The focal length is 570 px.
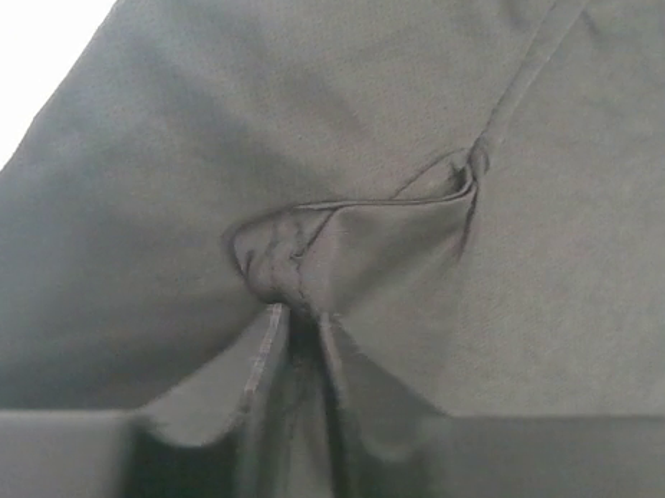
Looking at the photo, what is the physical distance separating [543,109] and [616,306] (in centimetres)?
7.3

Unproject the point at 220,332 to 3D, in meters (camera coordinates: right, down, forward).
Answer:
(-0.030, 0.022, 0.150)

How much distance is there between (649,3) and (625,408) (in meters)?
0.14

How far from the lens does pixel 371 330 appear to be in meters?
0.17

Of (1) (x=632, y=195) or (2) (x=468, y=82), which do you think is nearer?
(2) (x=468, y=82)

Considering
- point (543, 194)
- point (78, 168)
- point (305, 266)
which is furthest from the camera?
point (543, 194)

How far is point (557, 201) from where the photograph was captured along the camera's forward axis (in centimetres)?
18.0

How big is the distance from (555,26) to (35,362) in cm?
17.3

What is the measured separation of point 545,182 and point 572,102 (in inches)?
1.01

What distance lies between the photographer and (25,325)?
13.5 centimetres

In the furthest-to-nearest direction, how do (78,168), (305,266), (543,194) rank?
(543,194), (305,266), (78,168)

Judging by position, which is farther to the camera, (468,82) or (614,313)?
(614,313)

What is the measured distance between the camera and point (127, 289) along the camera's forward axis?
14.0cm

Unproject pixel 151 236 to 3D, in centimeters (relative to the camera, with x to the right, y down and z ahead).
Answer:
(-4.6, -0.3, 14.0)

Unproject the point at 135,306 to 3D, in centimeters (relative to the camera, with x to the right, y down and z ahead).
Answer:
(-5.1, 1.5, 14.2)

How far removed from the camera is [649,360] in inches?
8.06

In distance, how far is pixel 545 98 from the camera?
17.2cm

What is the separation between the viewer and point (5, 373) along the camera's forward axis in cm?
13.7

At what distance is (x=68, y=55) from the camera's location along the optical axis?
131 millimetres

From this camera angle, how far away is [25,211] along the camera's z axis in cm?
13.0

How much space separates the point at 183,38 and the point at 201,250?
0.05 meters

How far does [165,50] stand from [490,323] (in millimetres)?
124
